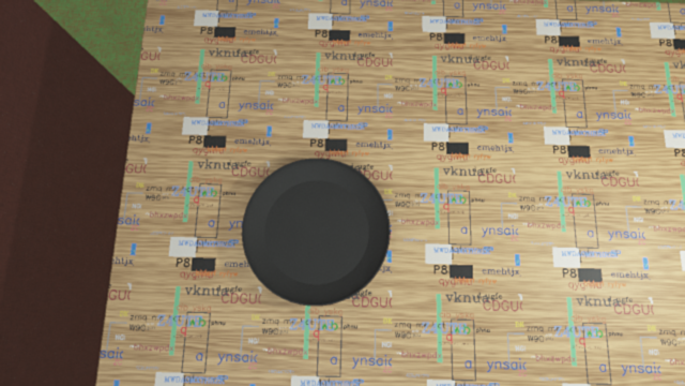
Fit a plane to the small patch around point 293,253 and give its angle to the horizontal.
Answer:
0 deg
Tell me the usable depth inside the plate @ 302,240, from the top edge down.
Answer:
1.8 cm
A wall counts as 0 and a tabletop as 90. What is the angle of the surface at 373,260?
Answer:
57 deg
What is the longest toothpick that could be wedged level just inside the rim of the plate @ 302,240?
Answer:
20.0 cm
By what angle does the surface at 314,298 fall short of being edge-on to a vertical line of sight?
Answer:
53 deg
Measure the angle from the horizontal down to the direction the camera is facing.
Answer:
78 deg
